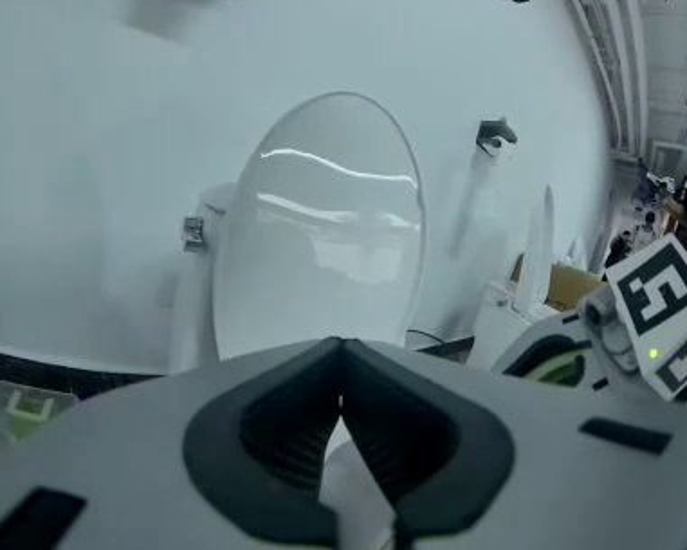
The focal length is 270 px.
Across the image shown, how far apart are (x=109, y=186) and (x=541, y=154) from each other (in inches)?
76.62

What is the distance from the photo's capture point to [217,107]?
0.44 meters

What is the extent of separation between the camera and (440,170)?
0.86 meters

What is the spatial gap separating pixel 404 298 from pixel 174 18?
69.5cm

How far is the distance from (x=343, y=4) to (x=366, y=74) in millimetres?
191

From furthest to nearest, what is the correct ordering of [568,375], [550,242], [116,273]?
[550,242] > [116,273] > [568,375]

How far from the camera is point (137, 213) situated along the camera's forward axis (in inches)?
18.00

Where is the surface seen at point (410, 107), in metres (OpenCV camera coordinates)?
(0.203, -0.483, 0.683)

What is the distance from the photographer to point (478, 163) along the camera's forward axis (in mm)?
969

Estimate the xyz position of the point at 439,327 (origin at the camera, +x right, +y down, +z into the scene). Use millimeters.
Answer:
(449, 257, 1283)

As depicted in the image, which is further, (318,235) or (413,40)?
(413,40)

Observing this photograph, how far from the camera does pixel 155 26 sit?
305mm

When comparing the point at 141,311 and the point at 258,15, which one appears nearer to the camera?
the point at 258,15

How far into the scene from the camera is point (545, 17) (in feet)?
2.94

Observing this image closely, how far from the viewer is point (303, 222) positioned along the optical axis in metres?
0.35

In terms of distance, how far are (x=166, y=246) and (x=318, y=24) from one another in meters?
0.61

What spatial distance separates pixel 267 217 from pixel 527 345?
1.000ft

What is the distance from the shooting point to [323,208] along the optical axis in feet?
1.18

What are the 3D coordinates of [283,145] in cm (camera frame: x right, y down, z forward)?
(-7.4, -15.7, 30.0)

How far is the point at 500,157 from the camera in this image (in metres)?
0.89

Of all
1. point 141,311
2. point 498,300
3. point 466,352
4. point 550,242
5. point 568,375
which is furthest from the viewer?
point 466,352

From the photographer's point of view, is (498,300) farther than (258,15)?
Yes

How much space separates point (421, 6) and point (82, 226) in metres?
1.05
